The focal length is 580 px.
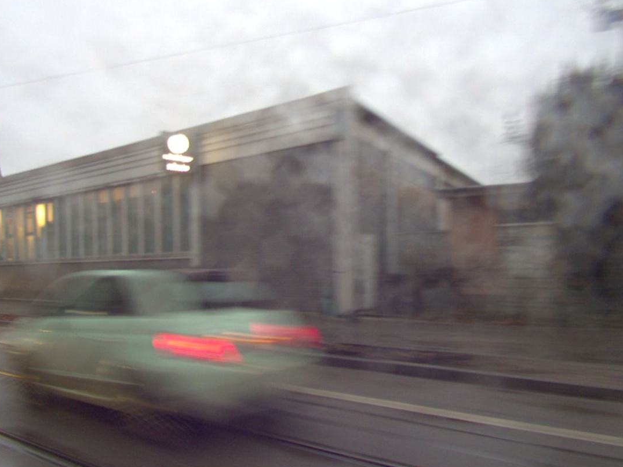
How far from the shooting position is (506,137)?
43.9 feet

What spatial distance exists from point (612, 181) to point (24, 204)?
24.0 metres

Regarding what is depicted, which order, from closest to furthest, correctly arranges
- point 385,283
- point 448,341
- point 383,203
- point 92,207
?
point 448,341 → point 385,283 → point 383,203 → point 92,207

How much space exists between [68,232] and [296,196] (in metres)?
12.5

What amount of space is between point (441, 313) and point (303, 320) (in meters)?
11.6

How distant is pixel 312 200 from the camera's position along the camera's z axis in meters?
15.9

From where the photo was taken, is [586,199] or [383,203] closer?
[586,199]

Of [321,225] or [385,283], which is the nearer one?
[321,225]

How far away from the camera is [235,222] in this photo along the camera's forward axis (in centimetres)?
1781

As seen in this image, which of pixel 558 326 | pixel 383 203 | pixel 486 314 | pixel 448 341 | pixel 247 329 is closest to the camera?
pixel 247 329

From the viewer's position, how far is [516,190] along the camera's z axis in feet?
54.4

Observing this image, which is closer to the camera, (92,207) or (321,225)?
(321,225)

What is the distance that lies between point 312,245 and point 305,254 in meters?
0.32

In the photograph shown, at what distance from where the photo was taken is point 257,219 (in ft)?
56.4

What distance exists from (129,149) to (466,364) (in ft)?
54.2

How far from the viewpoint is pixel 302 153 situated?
1623 centimetres

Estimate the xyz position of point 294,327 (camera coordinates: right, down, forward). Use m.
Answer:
(-0.14, 0.71, 4.48)

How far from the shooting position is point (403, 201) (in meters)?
19.6

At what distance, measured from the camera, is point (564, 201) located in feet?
41.3

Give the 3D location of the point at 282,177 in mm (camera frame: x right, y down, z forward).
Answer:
(-848, -1545, 16588)

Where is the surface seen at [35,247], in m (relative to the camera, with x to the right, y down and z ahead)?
(-12.71, 0.61, 25.92)

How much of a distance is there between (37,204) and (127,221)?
6992 millimetres

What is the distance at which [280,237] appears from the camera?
16594mm
